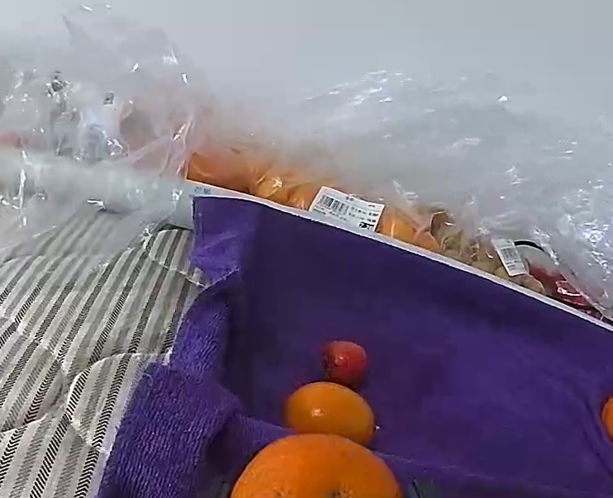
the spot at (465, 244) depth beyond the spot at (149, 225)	10.4 centimeters
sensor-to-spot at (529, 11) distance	45.6 centimeters
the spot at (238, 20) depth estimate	44.9 centimeters
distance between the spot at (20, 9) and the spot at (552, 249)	56.6 centimeters
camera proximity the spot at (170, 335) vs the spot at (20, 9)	the spot at (170, 335)
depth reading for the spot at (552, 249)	42.1 centimeters
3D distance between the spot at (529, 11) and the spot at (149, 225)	42.8 centimeters
